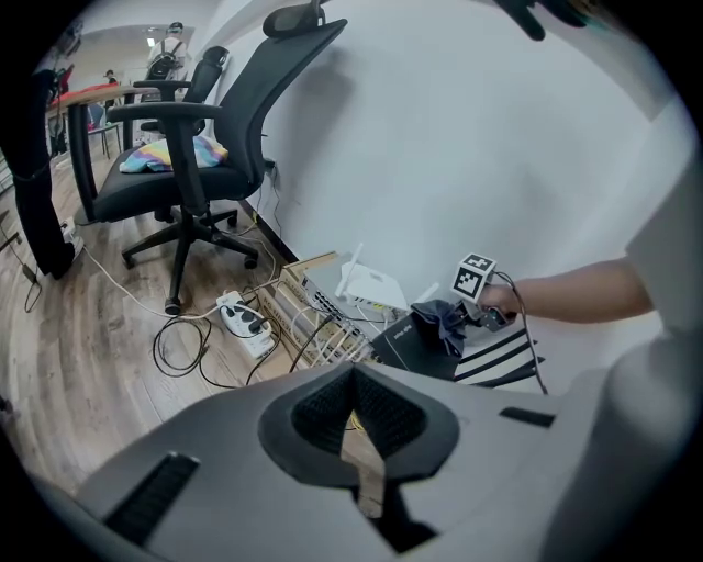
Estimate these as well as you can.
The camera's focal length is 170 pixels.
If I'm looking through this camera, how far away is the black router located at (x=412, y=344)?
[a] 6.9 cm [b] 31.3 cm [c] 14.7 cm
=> [b]
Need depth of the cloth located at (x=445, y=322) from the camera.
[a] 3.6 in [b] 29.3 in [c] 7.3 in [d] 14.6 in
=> [d]
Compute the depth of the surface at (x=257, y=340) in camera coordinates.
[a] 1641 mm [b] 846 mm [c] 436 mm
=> [c]
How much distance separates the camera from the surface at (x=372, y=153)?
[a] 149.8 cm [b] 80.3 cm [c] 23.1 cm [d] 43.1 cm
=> [d]
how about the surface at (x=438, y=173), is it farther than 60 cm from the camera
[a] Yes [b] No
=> [b]
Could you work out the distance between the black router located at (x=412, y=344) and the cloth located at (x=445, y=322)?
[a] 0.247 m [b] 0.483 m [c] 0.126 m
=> [c]
